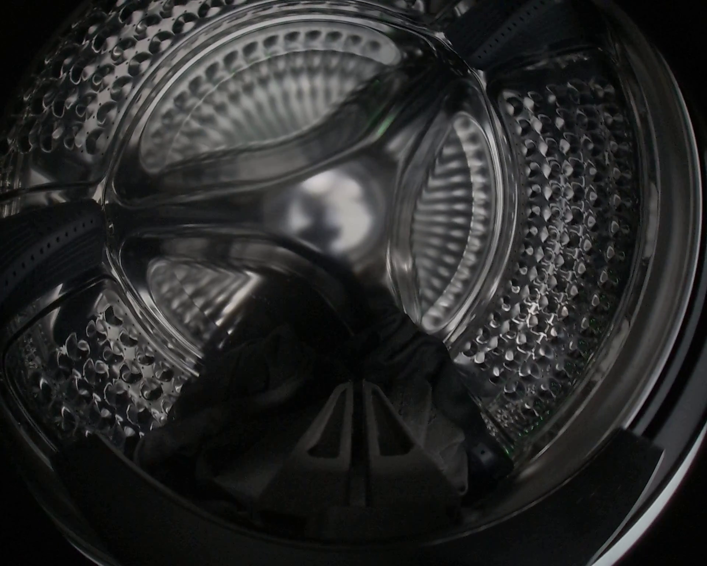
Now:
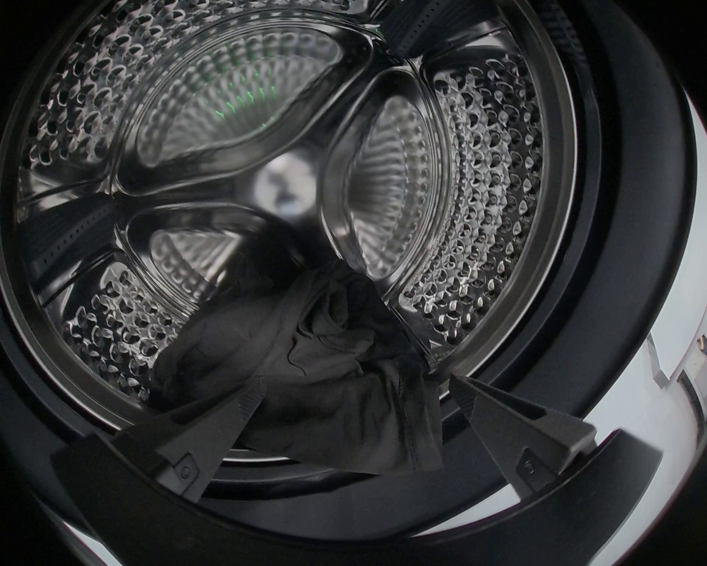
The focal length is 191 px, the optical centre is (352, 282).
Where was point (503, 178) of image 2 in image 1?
[586, 217]
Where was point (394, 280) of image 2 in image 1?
[451, 332]
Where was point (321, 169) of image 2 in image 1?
[388, 194]
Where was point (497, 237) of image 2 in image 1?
[579, 287]
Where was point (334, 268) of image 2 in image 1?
[394, 326]
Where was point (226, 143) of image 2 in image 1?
[256, 145]
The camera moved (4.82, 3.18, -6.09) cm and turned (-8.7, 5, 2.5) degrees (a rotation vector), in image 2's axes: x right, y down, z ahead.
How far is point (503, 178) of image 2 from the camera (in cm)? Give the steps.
In image 1: (586, 217)
Lens distortion: too large to triangulate
Estimated depth ≈ 18.3 cm
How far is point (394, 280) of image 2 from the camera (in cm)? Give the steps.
In image 1: (451, 332)
Lens distortion: too large to triangulate
Estimated depth ≈ 35.4 cm
